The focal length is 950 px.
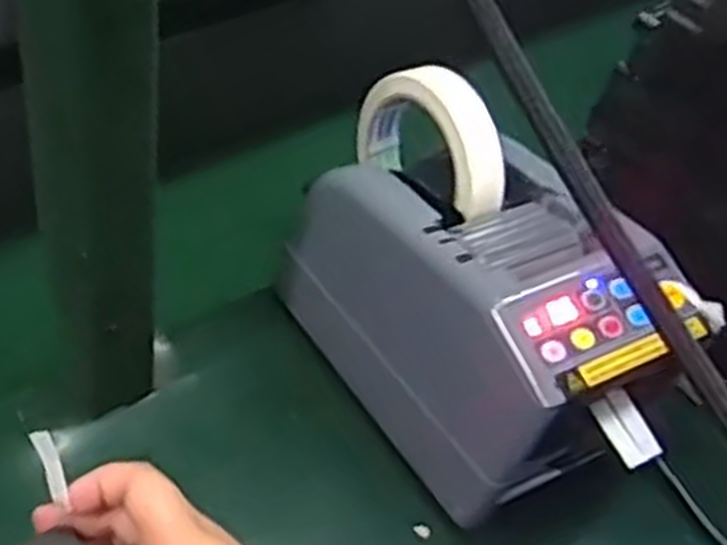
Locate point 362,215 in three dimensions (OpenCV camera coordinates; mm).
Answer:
(-1, -29, 489)

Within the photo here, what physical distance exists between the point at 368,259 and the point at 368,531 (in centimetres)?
13.9

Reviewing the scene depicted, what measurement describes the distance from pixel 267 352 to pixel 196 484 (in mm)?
98

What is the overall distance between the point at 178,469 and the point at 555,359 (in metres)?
0.20

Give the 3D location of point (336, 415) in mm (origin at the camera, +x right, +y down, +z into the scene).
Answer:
(-15, 78, 523)

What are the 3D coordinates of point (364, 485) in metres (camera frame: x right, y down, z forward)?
(0.000, 0.110, 0.496)

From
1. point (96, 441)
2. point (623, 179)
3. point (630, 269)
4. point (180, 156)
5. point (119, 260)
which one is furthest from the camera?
point (180, 156)

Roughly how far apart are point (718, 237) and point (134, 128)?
1.076 ft

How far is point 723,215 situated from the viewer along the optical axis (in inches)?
20.98

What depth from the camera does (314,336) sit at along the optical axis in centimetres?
55.8

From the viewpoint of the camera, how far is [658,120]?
1.765 ft

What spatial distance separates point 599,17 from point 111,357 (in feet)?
4.35

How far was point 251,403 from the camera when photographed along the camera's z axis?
52.2 cm

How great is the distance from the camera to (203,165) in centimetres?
145.0

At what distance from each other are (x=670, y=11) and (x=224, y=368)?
11.95 inches

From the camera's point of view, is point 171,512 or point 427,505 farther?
point 427,505

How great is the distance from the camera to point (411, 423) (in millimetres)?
496

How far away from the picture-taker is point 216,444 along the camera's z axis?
0.50m

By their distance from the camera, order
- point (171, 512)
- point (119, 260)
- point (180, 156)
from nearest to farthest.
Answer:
point (171, 512) < point (119, 260) < point (180, 156)

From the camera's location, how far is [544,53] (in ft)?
5.38

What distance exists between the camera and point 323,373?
0.55 metres

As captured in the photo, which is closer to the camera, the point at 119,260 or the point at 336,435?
the point at 119,260

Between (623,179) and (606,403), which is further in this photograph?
(623,179)
